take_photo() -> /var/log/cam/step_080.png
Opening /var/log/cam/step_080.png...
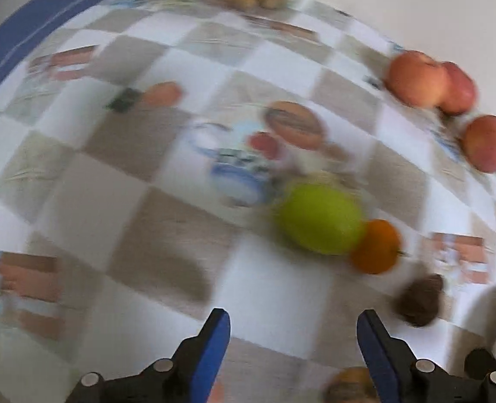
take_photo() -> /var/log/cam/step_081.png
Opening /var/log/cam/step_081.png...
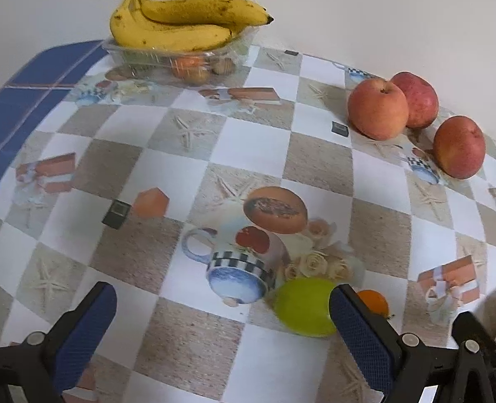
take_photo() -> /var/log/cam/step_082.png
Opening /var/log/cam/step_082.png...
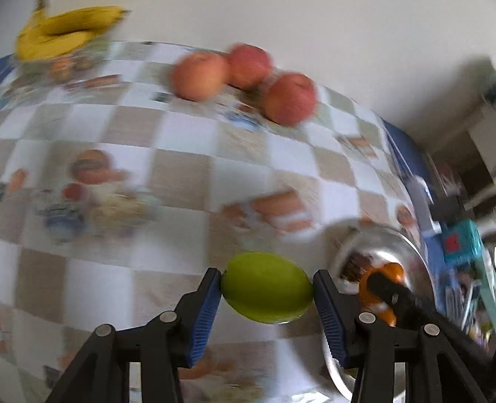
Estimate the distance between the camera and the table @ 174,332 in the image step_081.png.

It's about 15.6 cm away.

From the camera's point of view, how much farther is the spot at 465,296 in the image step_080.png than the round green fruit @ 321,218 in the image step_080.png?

It's 3.3 cm deeper.

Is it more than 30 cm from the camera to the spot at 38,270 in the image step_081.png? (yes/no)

No.

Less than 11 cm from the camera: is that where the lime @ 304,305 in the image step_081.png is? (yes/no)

No.

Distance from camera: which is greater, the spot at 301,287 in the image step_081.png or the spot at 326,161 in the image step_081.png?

The spot at 326,161 in the image step_081.png, by depth.

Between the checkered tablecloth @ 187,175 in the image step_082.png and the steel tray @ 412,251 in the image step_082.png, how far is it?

Close to 31.3 cm.

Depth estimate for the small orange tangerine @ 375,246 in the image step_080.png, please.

That's 14.1 cm.

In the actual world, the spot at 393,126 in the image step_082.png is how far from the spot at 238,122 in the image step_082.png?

Around 44.2 cm.

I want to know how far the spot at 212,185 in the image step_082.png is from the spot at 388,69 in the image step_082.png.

Approximately 43.1 cm.

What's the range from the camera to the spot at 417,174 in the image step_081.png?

24.0 cm.

